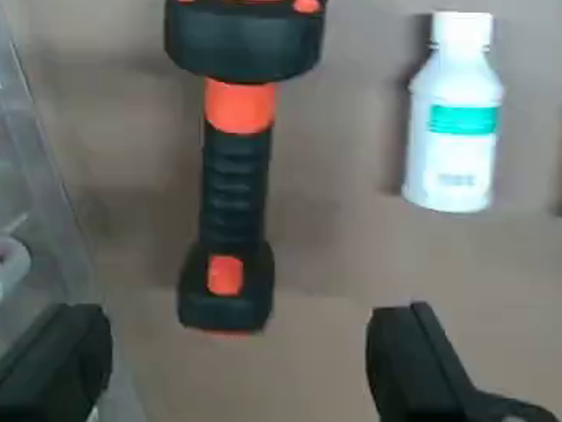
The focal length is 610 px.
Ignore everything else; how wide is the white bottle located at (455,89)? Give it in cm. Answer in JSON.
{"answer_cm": 4.2}

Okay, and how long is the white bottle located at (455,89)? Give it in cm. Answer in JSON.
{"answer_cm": 9.8}

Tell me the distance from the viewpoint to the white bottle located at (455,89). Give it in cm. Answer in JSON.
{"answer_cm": 29.8}

